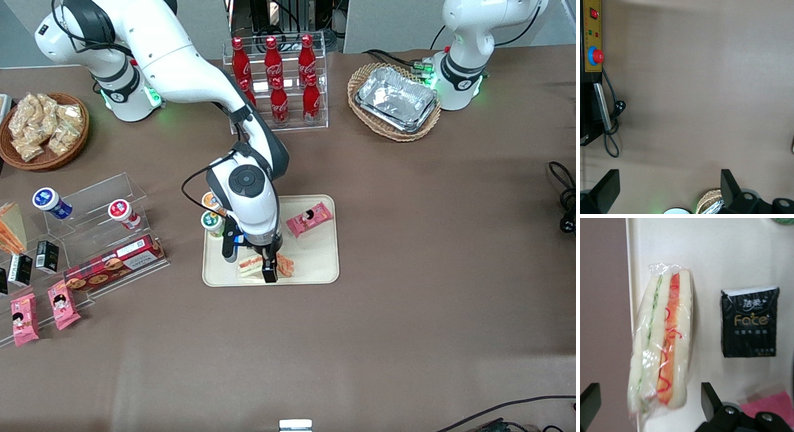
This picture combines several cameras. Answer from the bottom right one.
- The small black packet at 749,321 within 5 centimetres of the fingers' ends?
- no
